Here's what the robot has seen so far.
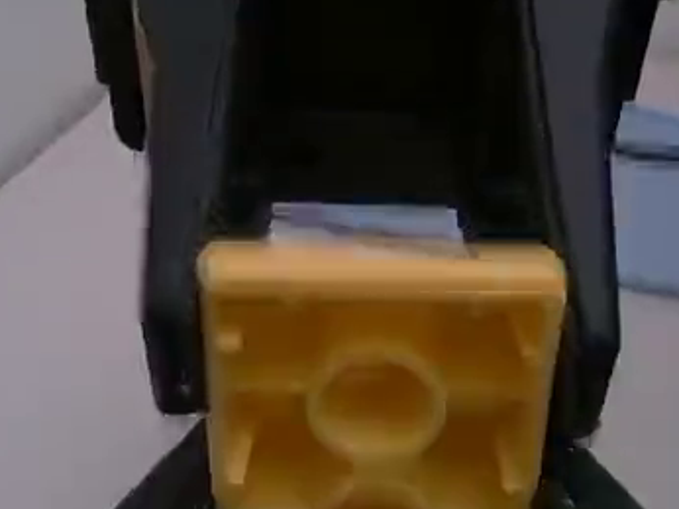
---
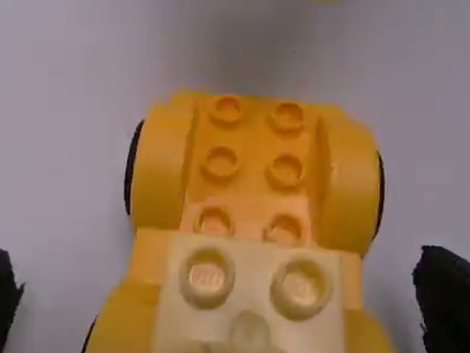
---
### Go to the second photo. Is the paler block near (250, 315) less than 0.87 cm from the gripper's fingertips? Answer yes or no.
no

